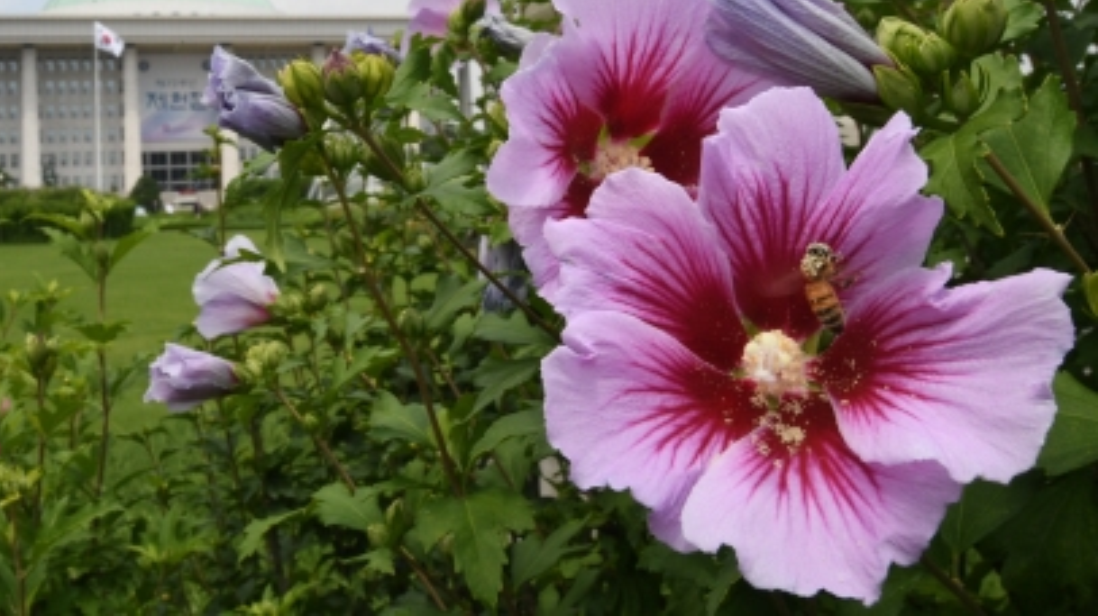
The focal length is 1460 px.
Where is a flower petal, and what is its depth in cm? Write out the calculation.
Position in the image: (818, 514)
Edge pixels: (685, 509), (942, 517)
Apparent span = sqrt((942 - 685)^2 + (517 - 509)^2) = 257 px
Physical span ≈ 4.6 cm
Distance = focal length * physical span / apparent span = 1460 * 4.6 / 257 = 26.1 cm
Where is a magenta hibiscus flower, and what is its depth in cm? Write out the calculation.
Position in the image: (750, 376)
Edge pixels: (550, 241), (1037, 452)
Apparent span = sqrt((1037 - 550)^2 + (452 - 241)^2) = 531 px
Physical span ≈ 9.9 cm
Distance = focal length * physical span / apparent span = 1460 * 9.9 / 531 = 27.2 cm
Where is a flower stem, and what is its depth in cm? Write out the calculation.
Position in the image: (398, 333)
Edge pixels: (323, 152), (461, 495)
Apparent span = sqrt((461 - 323)^2 + (495 - 152)^2) = 370 px
Physical span ≈ 11.3 cm
Distance = focal length * physical span / apparent span = 1460 * 11.3 / 370 = 44.6 cm
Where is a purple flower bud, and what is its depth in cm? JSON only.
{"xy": [791, 28], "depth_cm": 28.8}
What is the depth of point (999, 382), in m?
0.254
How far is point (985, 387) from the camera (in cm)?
25.6
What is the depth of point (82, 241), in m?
0.644
